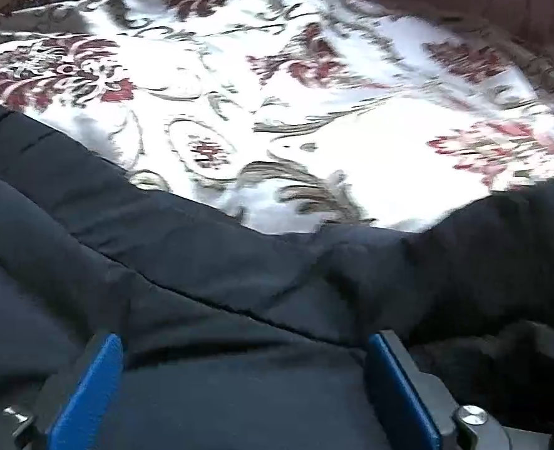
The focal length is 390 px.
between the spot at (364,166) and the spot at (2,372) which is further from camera The farther one is the spot at (364,166).
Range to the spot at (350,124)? It's about 250 mm away.
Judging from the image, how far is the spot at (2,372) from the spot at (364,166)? Close to 201 mm.
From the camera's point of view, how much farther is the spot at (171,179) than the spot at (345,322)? About 126 mm.
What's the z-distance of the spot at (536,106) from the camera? Its depth is about 343 mm.
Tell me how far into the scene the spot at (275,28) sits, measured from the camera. Roughly 460 mm.
